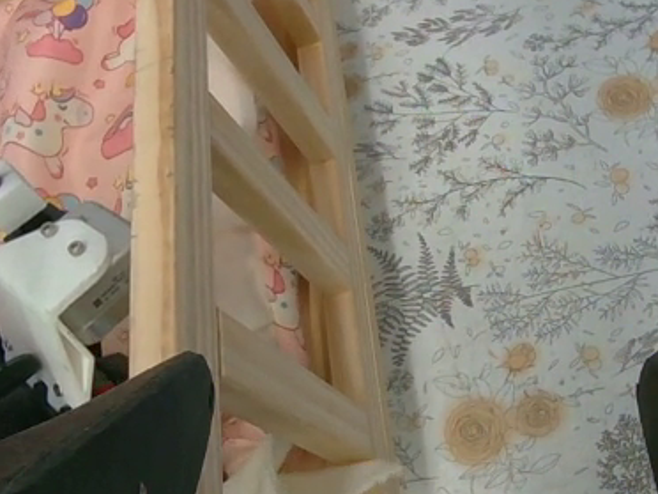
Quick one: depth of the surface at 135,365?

22.7 cm

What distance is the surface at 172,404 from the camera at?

13.1 cm

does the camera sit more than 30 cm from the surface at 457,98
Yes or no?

Yes

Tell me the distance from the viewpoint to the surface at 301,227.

35.6 cm

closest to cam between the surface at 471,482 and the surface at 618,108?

The surface at 471,482

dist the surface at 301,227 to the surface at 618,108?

30.3 cm

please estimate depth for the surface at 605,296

48.6 cm

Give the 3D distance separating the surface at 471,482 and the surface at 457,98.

29.2 cm

